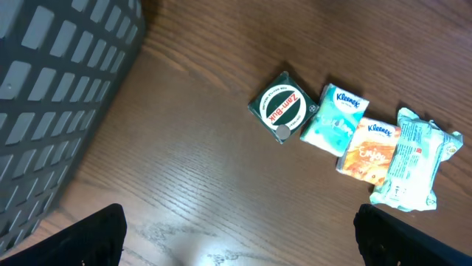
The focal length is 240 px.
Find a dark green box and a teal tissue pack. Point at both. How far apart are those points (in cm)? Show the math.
Dark green box: at (282, 107), depth ≈ 28.4 cm
Teal tissue pack: at (330, 130), depth ≈ 28.0 cm
Gap across the image ≈ 6.1 cm
Depth gap = 28.4 - 28.0 = 0.4 cm
Total distance = sqrt(gap across the image^2 + depth gap^2) = sqrt(6.1^2 + 0.4^2) = 6.1 cm
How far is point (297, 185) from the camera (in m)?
0.316
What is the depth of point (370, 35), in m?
0.303
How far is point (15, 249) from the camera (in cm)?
32.3
